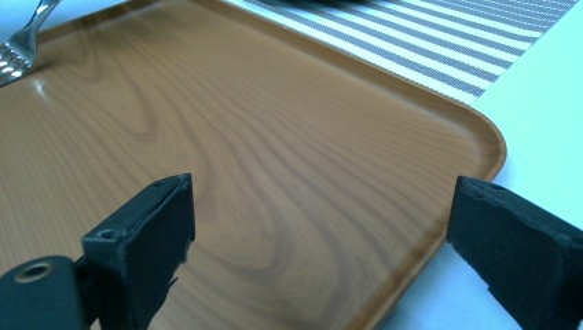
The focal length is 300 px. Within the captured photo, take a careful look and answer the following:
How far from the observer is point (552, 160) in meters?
0.160

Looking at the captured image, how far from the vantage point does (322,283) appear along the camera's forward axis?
12.5cm

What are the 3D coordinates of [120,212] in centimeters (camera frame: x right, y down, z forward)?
(-3.9, 1.1, 6.9)

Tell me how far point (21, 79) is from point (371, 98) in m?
0.291

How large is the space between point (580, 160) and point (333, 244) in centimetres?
14.2

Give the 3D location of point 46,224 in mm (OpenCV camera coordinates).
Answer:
(-130, 31, 157)

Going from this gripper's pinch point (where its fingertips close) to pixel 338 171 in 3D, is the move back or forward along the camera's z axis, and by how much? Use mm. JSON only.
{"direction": "forward", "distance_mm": 50}

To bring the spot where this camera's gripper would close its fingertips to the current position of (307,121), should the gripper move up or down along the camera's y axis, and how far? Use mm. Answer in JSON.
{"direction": "up", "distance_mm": 36}

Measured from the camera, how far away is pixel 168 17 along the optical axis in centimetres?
31.0

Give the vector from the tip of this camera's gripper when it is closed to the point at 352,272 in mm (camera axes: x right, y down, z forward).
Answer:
(18, 37, 15)

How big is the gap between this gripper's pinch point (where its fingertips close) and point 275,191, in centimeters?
4.9

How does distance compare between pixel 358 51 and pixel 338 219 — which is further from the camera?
pixel 358 51

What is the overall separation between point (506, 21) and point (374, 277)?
0.270 m

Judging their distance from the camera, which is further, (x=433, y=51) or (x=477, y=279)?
(x=433, y=51)

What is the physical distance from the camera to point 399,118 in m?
0.184

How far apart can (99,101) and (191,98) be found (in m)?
0.073

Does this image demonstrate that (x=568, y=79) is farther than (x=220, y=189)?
Yes

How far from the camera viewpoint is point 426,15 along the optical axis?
27.9 centimetres

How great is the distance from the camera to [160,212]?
0.235 ft

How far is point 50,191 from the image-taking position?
172 millimetres

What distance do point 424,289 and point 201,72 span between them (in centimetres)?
21.2

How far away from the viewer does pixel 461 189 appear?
0.086m

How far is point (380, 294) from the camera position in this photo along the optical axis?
0.120 m

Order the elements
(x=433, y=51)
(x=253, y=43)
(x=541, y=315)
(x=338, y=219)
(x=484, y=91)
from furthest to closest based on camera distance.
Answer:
(x=253, y=43)
(x=433, y=51)
(x=484, y=91)
(x=338, y=219)
(x=541, y=315)

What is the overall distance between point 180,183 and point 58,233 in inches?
4.59

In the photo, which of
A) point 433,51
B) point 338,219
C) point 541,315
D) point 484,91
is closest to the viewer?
point 541,315

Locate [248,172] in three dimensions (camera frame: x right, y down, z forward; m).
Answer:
(-0.024, 0.004, 0.168)
